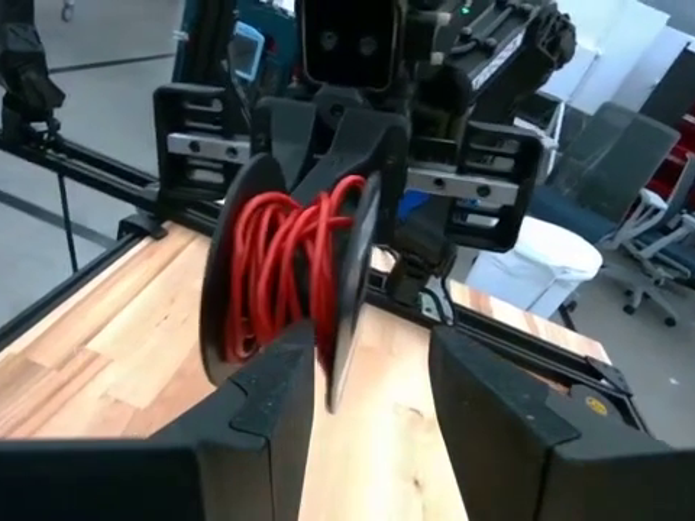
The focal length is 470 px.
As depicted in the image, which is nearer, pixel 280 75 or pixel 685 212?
pixel 280 75

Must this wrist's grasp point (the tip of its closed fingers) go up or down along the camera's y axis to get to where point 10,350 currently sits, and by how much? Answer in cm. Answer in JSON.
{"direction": "down", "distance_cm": 6.2}

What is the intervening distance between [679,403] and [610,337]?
1.575ft

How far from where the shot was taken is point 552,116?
14.746 feet

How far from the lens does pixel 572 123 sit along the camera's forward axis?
437.1cm

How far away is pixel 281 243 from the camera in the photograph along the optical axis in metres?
0.12

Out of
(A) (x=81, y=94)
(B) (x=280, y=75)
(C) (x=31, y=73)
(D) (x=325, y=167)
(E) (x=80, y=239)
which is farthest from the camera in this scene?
(A) (x=81, y=94)

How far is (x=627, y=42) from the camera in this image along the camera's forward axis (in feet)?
13.12

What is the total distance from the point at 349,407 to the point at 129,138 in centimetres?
249.4

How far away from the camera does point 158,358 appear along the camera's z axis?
18.20 inches

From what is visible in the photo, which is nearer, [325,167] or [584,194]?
[325,167]

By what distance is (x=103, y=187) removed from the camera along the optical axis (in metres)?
0.67

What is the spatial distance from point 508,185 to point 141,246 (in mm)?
518

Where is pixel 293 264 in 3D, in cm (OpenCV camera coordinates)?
(-1.5, 0.1, 12.5)

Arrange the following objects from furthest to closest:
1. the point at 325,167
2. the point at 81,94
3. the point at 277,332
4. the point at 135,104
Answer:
1. the point at 135,104
2. the point at 81,94
3. the point at 325,167
4. the point at 277,332

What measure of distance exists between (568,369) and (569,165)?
2.59 m

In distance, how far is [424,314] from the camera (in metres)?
0.68

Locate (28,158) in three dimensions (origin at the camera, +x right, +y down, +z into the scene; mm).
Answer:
(-465, -149, 663)

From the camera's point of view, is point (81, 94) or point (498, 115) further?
point (81, 94)

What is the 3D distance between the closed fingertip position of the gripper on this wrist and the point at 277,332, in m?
0.03

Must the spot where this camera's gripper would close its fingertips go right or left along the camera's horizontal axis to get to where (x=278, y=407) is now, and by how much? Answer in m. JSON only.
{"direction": "left", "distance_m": 0.016}

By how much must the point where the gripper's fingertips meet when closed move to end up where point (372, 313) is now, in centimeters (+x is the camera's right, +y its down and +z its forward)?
(2.9, 5.6, 56.4)

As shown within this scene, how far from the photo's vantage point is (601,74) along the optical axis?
13.583ft

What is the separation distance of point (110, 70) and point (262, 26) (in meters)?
1.74

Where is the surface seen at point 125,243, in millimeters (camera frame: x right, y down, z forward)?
(-286, -21, 591)

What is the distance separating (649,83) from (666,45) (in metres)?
0.30

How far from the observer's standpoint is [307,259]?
0.411 ft
